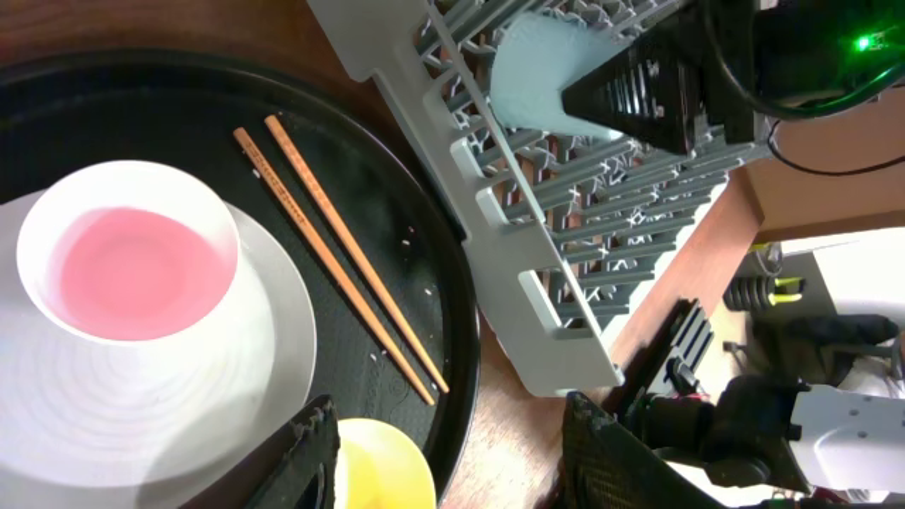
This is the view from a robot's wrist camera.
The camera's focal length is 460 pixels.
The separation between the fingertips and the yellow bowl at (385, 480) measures 24.6 cm.
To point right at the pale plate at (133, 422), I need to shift 17.5 cm to the left and 11.9 cm down.
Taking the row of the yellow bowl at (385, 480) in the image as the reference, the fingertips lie above it.
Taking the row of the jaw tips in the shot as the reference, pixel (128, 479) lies below it.
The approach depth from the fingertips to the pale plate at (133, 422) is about 11.2 cm.
